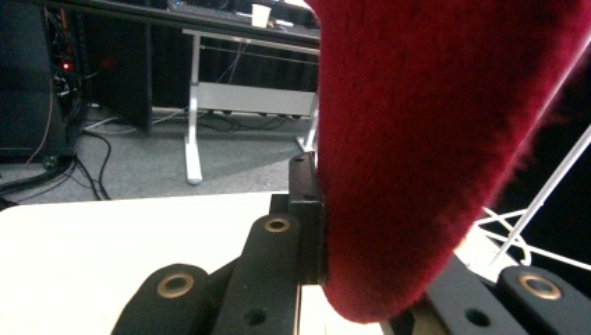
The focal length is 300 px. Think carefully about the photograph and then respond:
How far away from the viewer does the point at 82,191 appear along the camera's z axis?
1254mm

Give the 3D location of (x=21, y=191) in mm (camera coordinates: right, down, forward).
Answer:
(-1080, 95, 1183)

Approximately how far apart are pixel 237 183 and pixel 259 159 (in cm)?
27.9

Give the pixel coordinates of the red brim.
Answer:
[434,140]

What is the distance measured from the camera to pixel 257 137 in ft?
6.52

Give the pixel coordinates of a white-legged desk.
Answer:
(202, 91)

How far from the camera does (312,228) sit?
0.09 meters

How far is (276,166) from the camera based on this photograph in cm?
173.6

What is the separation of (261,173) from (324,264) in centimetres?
157.0

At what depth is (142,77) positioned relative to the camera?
1.41 metres

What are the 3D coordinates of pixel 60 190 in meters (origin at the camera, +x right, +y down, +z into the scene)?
(-0.966, 0.093, 1.233)

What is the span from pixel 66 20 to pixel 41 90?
1.615 ft

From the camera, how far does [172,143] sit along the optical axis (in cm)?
170.7

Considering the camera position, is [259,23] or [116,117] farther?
[116,117]

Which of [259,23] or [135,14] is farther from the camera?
[259,23]

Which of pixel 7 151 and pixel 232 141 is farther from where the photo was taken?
pixel 232 141

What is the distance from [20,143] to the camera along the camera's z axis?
4.025 feet

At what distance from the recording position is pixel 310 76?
197.2 cm

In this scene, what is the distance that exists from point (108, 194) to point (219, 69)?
90.3 centimetres
